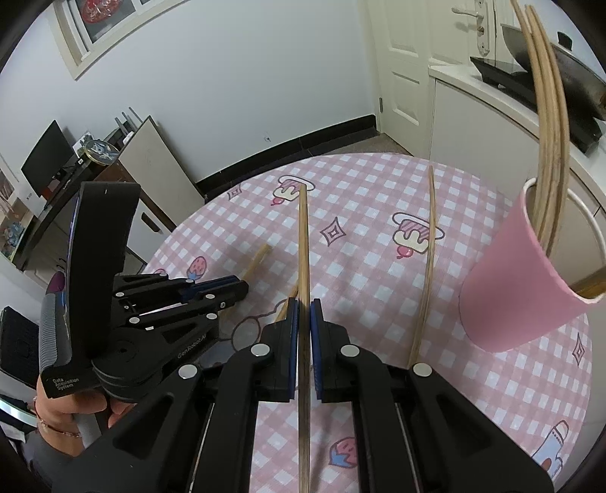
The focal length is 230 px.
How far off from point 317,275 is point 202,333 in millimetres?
113

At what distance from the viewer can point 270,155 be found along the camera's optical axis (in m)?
1.500

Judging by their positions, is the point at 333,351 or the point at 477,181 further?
the point at 477,181

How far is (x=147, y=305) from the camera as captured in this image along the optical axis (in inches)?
5.75

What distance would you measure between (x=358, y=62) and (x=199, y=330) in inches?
64.37

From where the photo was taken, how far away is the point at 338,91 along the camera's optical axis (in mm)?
1267

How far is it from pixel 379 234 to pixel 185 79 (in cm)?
138.4

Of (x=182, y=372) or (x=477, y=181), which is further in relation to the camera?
(x=477, y=181)

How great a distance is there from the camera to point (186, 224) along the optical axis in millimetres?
292

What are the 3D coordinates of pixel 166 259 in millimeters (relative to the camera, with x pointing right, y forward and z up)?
(-172, 263, -16)

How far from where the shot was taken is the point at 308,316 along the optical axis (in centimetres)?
11.6

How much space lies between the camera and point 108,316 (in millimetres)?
78

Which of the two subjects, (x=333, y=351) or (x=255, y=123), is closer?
(x=333, y=351)

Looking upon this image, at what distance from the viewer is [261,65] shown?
3.359 ft

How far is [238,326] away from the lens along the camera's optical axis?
0.635 feet

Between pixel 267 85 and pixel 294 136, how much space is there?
1.349 ft

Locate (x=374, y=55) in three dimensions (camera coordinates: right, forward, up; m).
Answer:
(0.449, 1.031, 1.175)

